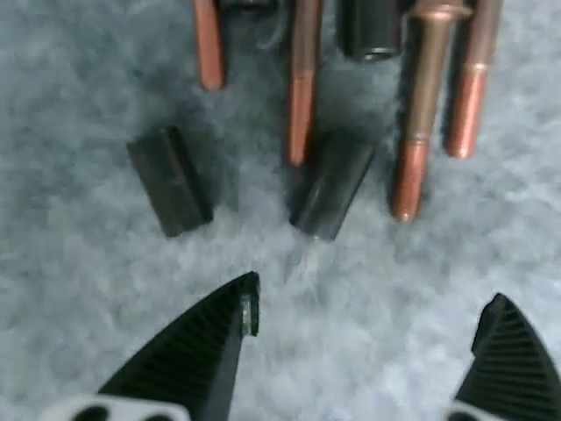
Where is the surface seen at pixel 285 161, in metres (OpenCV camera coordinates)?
(-0.002, -0.017, 0.137)

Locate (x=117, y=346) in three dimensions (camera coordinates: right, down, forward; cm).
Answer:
(-6.7, 5.1, 15.1)

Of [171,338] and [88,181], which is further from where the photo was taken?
[88,181]

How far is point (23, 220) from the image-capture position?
0.142 meters

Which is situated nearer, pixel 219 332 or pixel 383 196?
pixel 219 332

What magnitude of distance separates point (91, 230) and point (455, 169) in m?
0.130

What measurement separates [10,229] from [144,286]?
51 mm

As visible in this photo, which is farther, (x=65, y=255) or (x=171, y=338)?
(x=65, y=255)

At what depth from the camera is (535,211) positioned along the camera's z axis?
0.139 meters

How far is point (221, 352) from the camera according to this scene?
0.093m

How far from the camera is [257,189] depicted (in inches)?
5.47

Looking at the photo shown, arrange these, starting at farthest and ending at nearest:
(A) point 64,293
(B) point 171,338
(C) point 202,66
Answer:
(A) point 64,293 → (C) point 202,66 → (B) point 171,338

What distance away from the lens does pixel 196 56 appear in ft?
0.427

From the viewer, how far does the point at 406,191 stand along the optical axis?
13.2 centimetres

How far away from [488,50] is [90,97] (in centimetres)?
12.9

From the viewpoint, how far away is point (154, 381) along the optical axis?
0.265 feet

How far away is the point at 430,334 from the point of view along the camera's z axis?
0.149 m

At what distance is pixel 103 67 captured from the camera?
131 millimetres

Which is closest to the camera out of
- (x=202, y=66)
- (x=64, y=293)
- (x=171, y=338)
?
(x=171, y=338)

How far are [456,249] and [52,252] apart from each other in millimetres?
146

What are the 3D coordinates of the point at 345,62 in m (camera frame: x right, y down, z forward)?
(0.018, -0.049, 0.130)

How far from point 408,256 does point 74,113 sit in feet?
0.413
